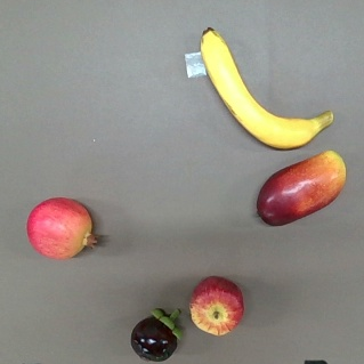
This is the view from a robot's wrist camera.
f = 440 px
For a two-finger grasp, how wide is the apple at (x=217, y=306)?
6.8 cm.
The apple at (x=217, y=306) is how far from the camera?
54.6 cm.
